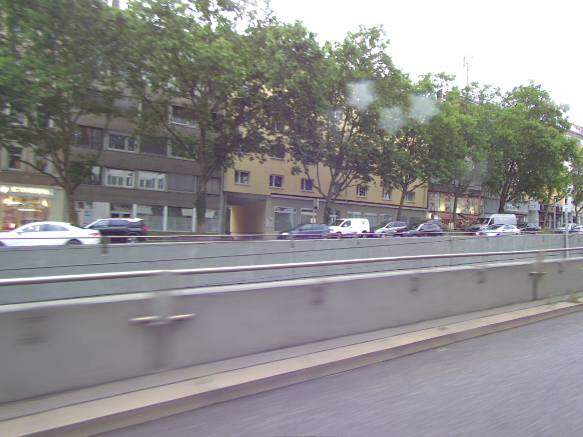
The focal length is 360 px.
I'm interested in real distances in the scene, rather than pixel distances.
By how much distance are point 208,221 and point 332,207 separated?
1447 cm

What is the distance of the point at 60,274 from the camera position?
10.6m

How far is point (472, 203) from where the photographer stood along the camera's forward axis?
52.6 meters

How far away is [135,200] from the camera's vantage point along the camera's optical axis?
3215 centimetres

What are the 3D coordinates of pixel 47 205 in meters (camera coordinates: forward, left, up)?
(35.61, 23.37, 1.19)

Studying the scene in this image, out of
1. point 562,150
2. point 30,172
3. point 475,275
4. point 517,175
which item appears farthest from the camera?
point 517,175

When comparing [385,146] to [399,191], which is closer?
[385,146]

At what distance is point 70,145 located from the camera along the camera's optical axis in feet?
98.9

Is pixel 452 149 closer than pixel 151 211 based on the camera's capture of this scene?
No

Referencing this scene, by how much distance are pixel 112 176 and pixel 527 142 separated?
4472 cm

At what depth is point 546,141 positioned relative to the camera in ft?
125

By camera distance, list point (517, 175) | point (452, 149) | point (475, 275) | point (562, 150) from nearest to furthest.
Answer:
point (475, 275)
point (452, 149)
point (562, 150)
point (517, 175)

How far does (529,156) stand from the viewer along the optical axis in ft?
146

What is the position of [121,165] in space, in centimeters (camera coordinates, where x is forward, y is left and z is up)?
(3184, 1470, 444)

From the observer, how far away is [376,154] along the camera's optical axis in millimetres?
31750

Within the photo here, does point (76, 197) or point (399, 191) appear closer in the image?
point (76, 197)

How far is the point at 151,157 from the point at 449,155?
2942cm

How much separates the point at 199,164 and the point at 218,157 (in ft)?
8.36

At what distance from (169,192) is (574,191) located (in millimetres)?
61443

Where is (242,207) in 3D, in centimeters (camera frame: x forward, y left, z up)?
(4391, 593, 132)

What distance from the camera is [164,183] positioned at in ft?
109

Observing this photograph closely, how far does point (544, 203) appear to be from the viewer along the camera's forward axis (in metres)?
52.4

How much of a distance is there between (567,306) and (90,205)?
32889 millimetres
